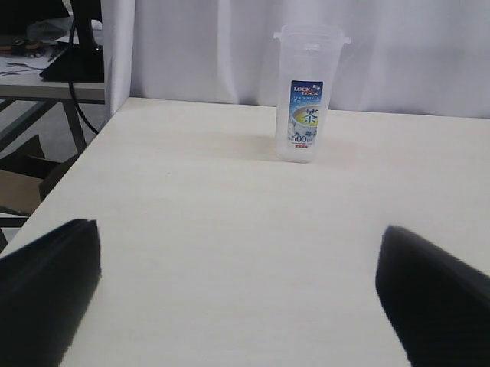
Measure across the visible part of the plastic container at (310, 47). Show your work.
Physical size ~ 17.7 cm
Edge pixels: (311, 26), (311, 160)
Size in the image = 160 - 26 = 134 px
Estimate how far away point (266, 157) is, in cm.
53.2
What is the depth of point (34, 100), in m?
0.764
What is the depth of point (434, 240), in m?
0.401
